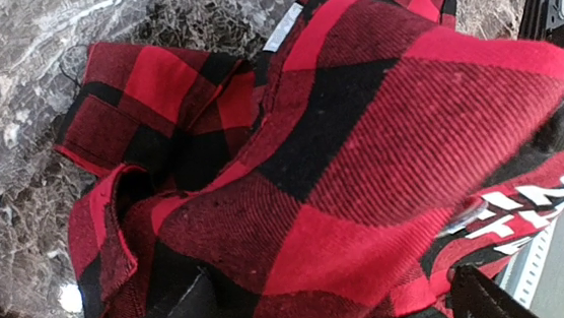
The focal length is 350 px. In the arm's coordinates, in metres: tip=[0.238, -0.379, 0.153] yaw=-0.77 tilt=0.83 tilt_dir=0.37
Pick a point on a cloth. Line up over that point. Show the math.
Cloth: pixel (314, 210)
Going straight down, the gripper lands at: (327, 293)
Gap right in the picture: about -0.013 m
Gap up in the picture: about 0.025 m
Picture right, in the arm's axes = (cos(yaw), sin(yaw)) = (cos(-0.77), sin(-0.77)) = (0.718, -0.696)
Picture up, in the arm's axes = (-sin(yaw), cos(yaw)) = (0.696, 0.718)
Move = gap right * picture right + gap up * picture up = -0.013 * (0.718, -0.696) + 0.025 * (0.696, 0.718) = (0.008, 0.027) m
Target = tip + move = (0.238, -0.379) + (0.008, 0.027) = (0.246, -0.352) m
Length of the move = sqrt(0.008^2 + 0.027^2) = 0.028 m
Lined up to begin with (within 0.02 m)? 0.028 >= 0.02, so no
